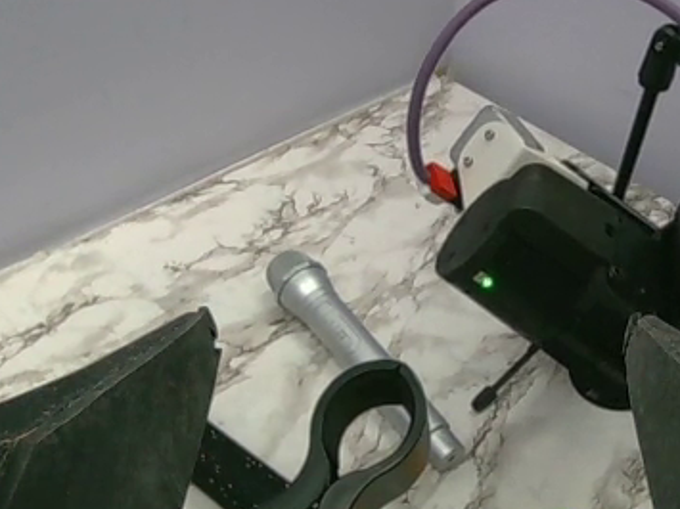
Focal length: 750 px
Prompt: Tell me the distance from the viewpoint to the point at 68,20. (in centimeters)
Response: 63.0 cm

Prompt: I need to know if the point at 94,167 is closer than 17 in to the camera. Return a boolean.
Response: False

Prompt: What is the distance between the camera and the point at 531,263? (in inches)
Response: 12.7 in

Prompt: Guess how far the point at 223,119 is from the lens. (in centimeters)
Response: 79.1 cm

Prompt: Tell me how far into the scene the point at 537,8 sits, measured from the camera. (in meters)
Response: 0.857 m

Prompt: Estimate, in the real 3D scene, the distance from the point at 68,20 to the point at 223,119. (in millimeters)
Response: 195 mm

